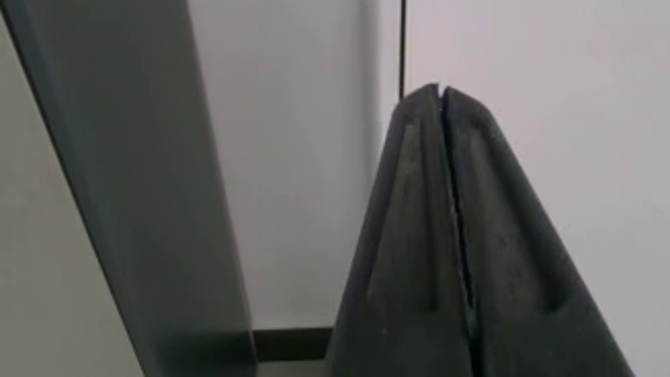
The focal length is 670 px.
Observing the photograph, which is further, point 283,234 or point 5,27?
point 283,234

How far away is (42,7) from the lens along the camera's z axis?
332 millimetres

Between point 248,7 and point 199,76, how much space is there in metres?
0.087

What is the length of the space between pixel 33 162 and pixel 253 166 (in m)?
0.337

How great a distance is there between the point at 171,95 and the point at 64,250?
6.96 inches

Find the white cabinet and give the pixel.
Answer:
[615, 130]

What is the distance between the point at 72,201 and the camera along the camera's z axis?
1.266ft

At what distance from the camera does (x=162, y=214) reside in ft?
1.713

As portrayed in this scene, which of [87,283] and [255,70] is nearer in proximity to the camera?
[87,283]

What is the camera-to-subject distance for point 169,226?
540mm

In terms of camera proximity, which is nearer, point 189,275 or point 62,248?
point 62,248

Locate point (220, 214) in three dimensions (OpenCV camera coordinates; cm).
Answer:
(-11.8, 2.6, 70.8)

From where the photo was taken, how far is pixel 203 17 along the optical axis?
0.585 meters

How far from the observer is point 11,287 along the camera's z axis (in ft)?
1.395

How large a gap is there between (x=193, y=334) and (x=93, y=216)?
236 mm

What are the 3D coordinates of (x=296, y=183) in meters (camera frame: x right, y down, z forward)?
(-0.040, -0.006, 0.709)

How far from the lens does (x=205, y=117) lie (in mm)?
642

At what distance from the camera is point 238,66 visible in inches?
24.29
